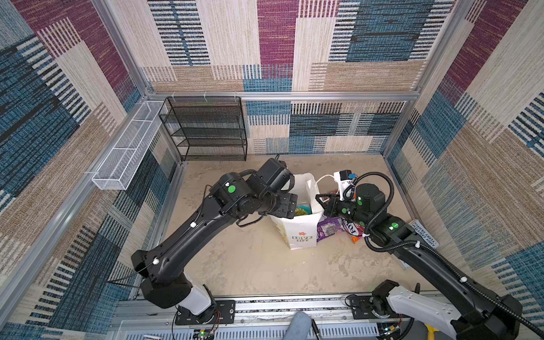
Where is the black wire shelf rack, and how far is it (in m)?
(208, 128), 1.135 m
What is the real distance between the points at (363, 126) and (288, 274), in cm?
84.3
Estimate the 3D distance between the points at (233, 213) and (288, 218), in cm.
19.8
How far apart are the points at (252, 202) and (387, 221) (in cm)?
36.2
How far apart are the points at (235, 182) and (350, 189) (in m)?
0.375
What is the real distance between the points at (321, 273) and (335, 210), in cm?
33.5
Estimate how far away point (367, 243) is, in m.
0.546
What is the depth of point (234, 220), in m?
0.425
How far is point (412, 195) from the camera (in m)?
1.059
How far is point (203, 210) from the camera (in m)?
0.409
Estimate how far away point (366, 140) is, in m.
1.228
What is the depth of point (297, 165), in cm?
119.6
